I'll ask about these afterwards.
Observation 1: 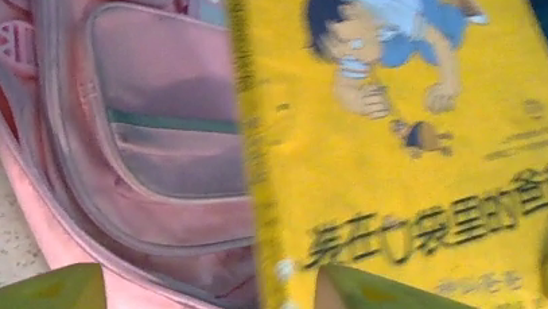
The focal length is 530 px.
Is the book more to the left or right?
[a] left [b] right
b

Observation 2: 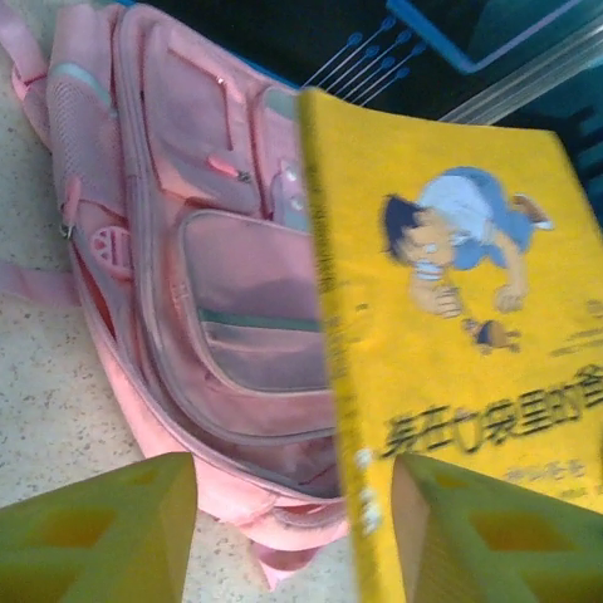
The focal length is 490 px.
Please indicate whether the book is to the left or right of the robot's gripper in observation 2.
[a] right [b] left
a

